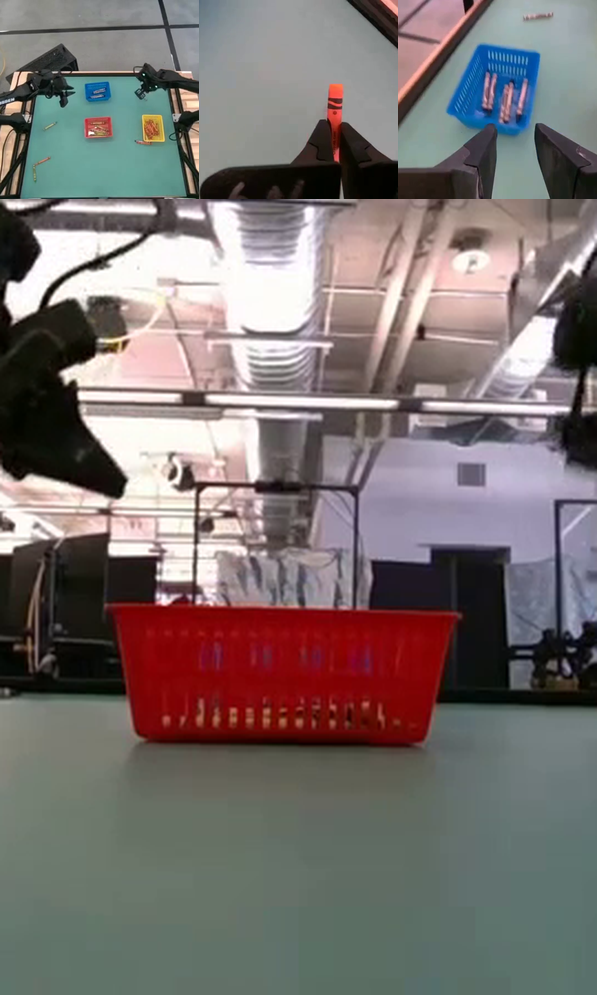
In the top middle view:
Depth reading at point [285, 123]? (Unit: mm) 200 mm.
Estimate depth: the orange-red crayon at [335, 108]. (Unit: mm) 100 mm.
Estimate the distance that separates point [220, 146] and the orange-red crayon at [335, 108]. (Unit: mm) 151 mm.
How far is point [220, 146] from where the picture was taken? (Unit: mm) 199 mm.
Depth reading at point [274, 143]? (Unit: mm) 199 mm.
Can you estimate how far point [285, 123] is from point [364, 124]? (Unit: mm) 90 mm.
